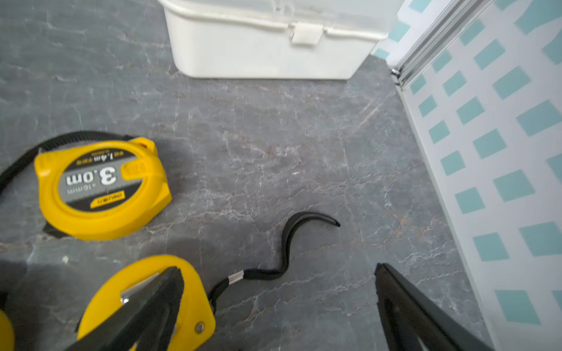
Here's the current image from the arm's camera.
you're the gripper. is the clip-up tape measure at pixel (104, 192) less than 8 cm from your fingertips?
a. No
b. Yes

a. No

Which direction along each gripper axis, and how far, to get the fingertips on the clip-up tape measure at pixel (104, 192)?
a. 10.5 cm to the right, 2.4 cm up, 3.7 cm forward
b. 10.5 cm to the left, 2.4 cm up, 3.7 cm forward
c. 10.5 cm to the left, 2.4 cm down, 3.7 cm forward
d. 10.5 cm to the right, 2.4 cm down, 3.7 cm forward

b. 10.5 cm to the left, 2.4 cm up, 3.7 cm forward

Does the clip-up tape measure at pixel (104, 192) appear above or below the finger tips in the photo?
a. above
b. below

a. above

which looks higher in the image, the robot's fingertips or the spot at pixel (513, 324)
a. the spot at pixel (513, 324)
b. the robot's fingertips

b. the robot's fingertips

